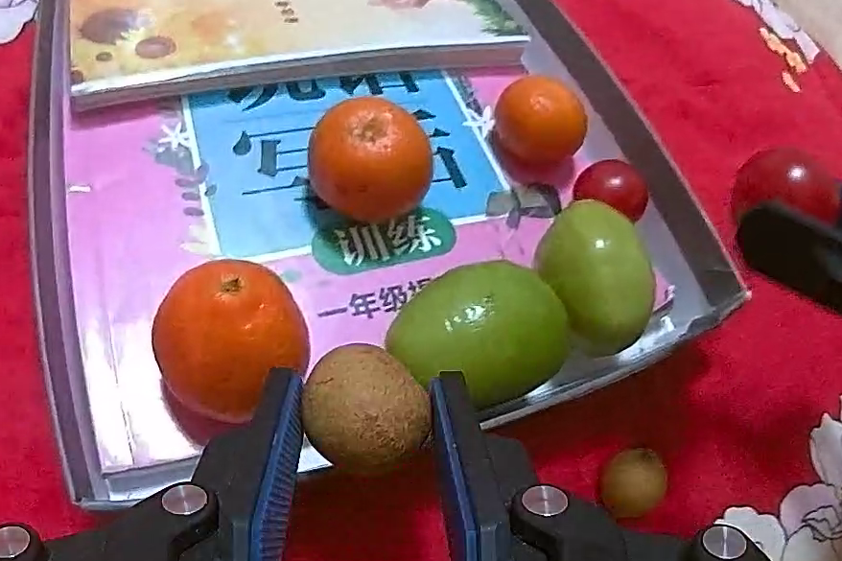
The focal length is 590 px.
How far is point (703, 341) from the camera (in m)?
0.212
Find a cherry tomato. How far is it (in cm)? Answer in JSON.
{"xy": [610, 181], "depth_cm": 21.2}
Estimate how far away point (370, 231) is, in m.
0.201
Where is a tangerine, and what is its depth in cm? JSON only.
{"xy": [226, 320], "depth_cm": 13.3}
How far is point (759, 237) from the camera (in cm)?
11.8
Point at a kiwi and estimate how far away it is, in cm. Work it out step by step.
Location: (364, 407)
Edges: (316, 363), (409, 456)
Size in pixels = sqrt((409 - 316)^2 + (456 - 363)^2) = 132 px
True size: about 2.6 cm
Depth = focal length * true size / size in pixels = 590 * 2.6 / 132 = 11.6 cm
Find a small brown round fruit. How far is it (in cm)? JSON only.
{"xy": [636, 476], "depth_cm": 16.6}
